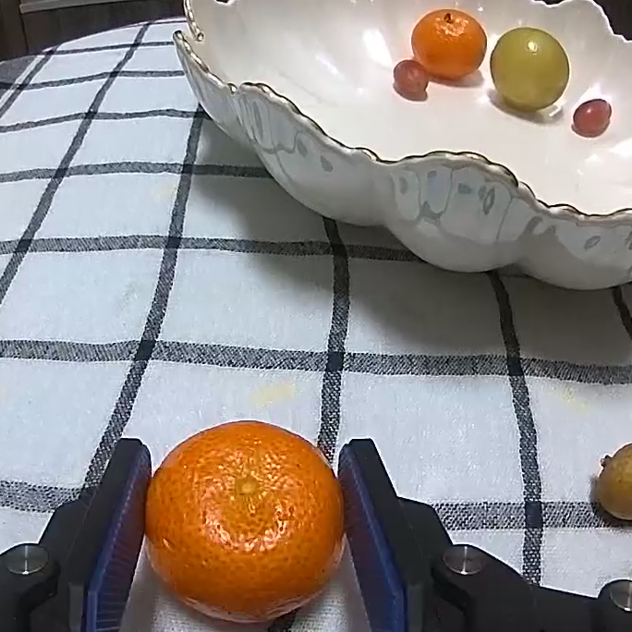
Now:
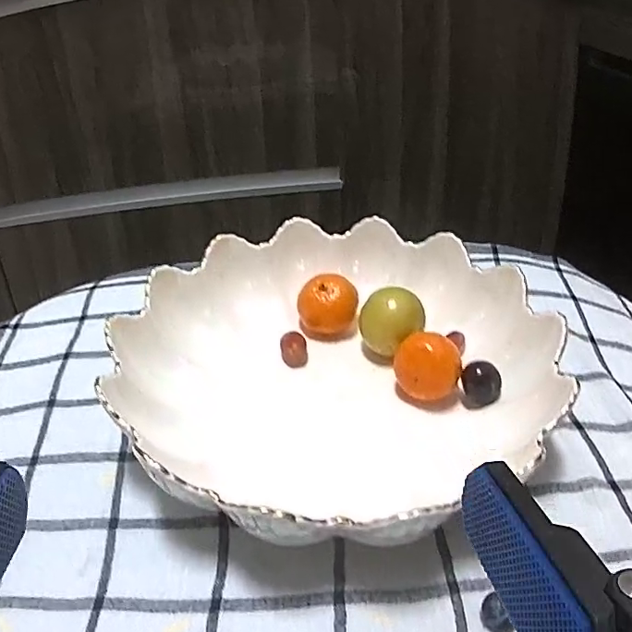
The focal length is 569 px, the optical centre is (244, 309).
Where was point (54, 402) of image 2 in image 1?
[95, 114]
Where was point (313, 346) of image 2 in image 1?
[431, 85]
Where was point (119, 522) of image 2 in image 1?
[182, 241]
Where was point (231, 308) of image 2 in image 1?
[330, 30]
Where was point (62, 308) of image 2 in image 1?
[108, 39]
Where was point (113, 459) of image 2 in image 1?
[174, 170]
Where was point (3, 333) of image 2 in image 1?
[32, 59]
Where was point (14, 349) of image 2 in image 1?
[45, 71]
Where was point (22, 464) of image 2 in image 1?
[44, 176]
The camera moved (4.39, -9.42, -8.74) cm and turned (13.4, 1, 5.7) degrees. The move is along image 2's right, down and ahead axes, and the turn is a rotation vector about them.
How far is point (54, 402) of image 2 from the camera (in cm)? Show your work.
In image 1: (95, 114)
Lens distortion: too large to triangulate
Estimated depth ≈ 39.1 cm
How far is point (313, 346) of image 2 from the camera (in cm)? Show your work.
In image 1: (431, 85)
Lens distortion: too large to triangulate
Estimated depth ≈ 41.6 cm
